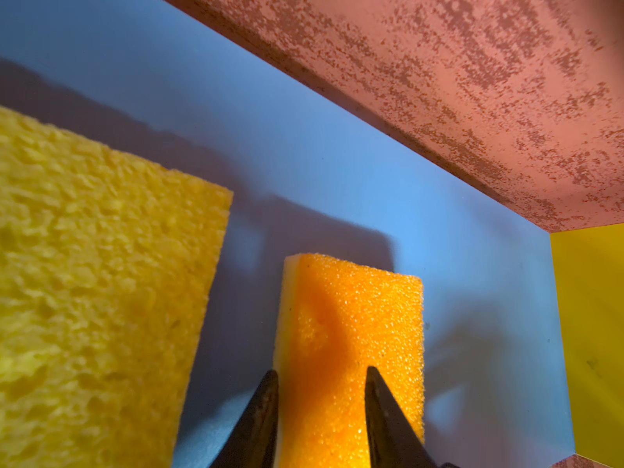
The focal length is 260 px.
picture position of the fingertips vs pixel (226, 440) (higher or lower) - Higher.
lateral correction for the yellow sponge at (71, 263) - Left.
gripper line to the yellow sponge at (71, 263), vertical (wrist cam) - 5.1 cm up.
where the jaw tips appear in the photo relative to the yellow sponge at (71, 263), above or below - Below.
